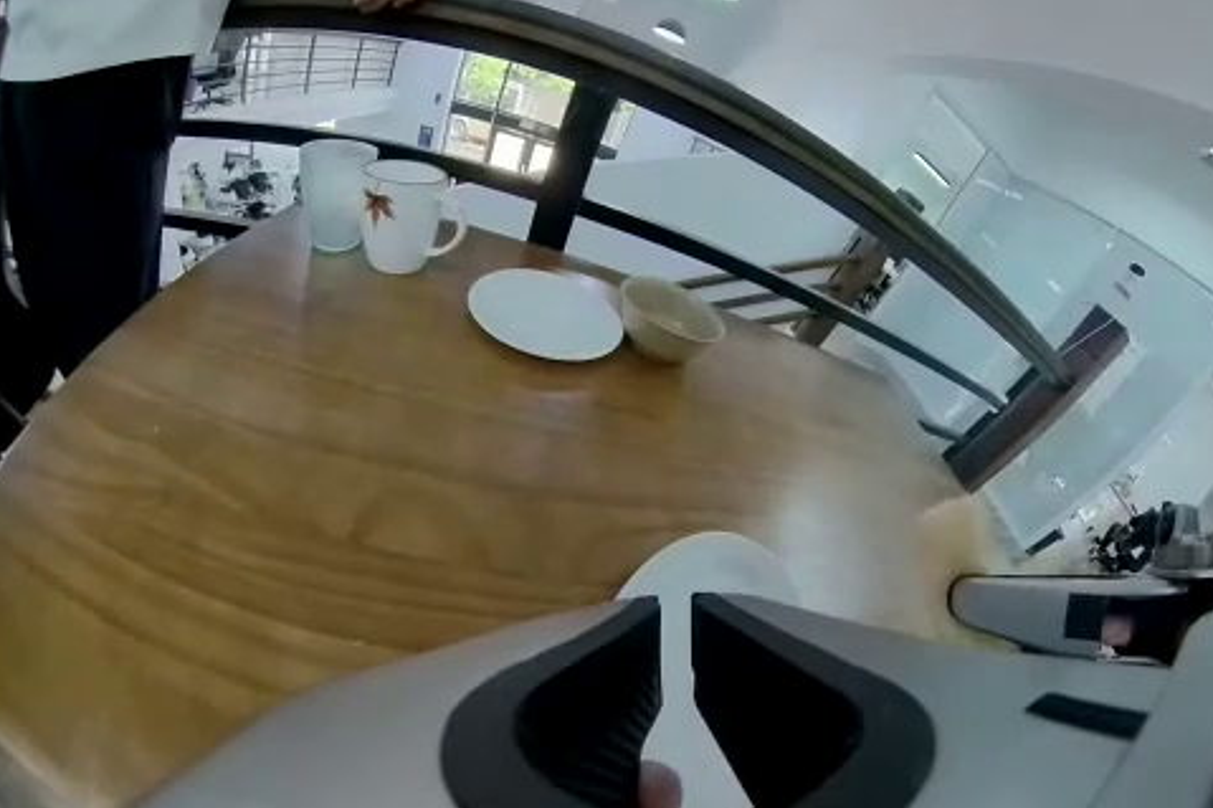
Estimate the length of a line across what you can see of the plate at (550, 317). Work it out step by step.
Physical size ~ 14.5 cm
Edge pixels: (470, 296), (620, 334)
Size in the image = sqrt((620 - 470)**2 + (334 - 296)**2) = 155 px
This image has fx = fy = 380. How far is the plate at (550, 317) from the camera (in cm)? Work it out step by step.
Depth = focal length * physical size / size in the image = 380 * 14.5 / 155 = 35.5 cm
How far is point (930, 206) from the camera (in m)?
2.803
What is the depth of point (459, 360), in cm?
27.2
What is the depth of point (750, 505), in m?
0.299
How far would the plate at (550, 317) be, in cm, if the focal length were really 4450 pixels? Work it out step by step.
Depth = focal length * physical size / size in the image = 4450 * 14.5 / 155 = 416.3 cm
